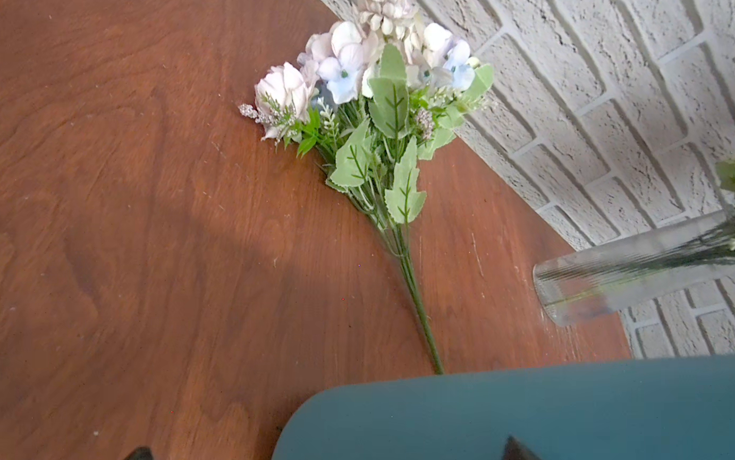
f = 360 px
Depth estimate for the lilac-white spray at x=380, y=107, please.
A) 28 cm B) 83 cm C) 145 cm D) 48 cm
A) 28 cm
In terms of distance to the camera, which is greater: the point at x=273, y=284 or the point at x=397, y=242?
A) the point at x=273, y=284 B) the point at x=397, y=242
B) the point at x=397, y=242
depth of the point at x=684, y=270
A) 42 cm B) 65 cm
A) 42 cm
